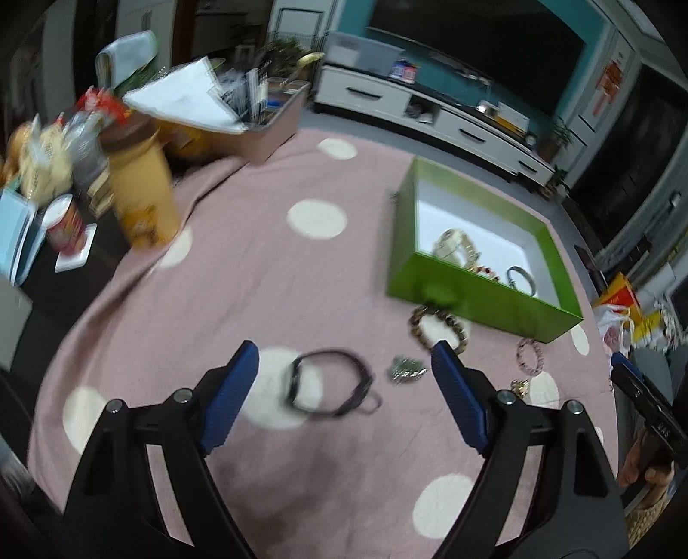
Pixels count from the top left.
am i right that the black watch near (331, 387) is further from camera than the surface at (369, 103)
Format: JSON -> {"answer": false}
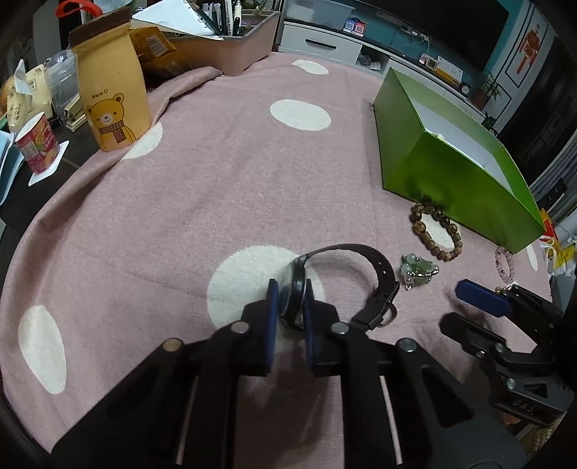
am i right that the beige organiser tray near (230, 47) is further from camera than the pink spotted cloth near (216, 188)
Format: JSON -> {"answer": true}
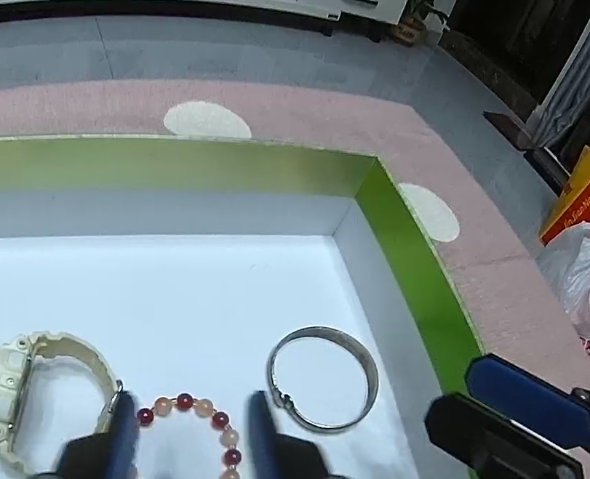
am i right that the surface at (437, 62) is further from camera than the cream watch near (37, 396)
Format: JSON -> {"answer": true}
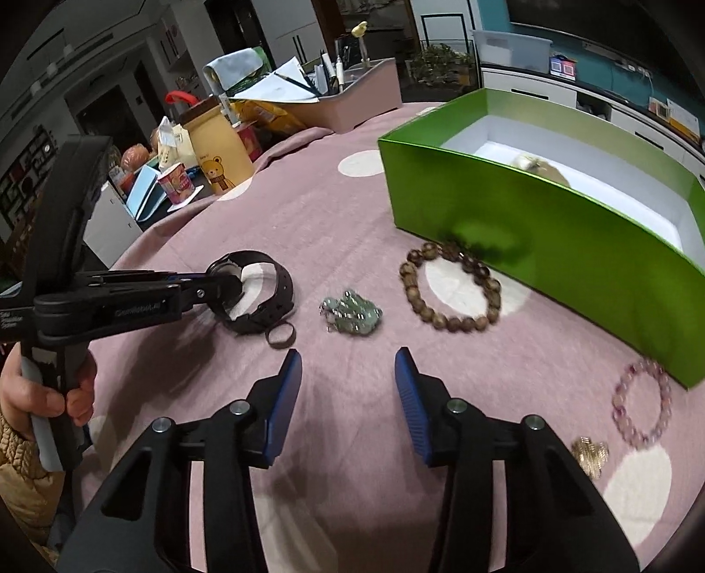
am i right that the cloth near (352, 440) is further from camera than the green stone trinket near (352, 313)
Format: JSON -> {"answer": false}
